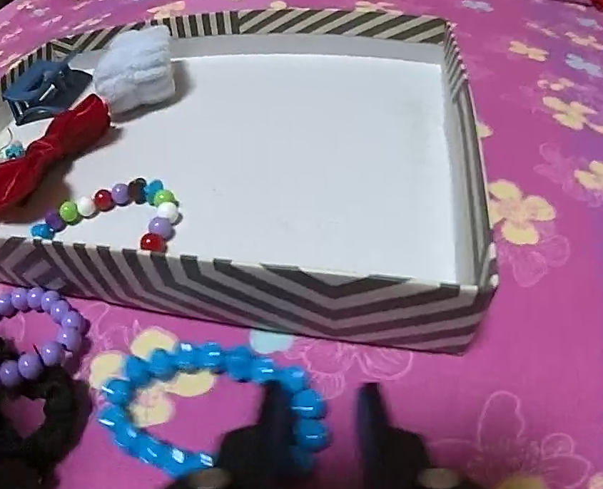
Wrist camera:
| farther one between the spot at column 512, row 318 and the spot at column 561, row 218 | the spot at column 561, row 218 |
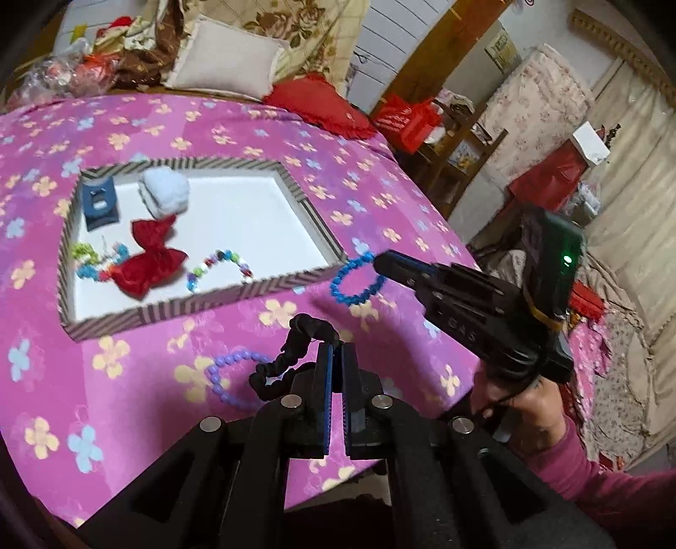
| farther one between the spot at column 463, row 326 and the spot at column 394, row 375 | the spot at column 394, row 375 |
